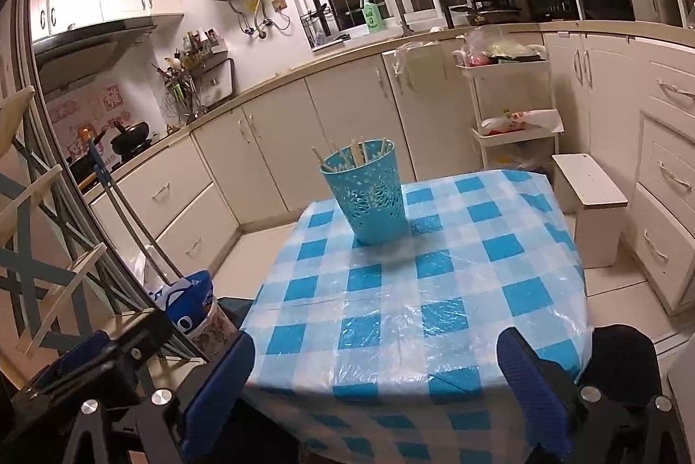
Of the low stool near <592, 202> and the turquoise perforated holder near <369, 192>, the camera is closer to the turquoise perforated holder.
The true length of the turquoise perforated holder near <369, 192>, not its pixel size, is 203 millimeters.
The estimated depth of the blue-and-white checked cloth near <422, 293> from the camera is 417 millimeters.
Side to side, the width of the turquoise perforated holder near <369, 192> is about 115 millimeters.
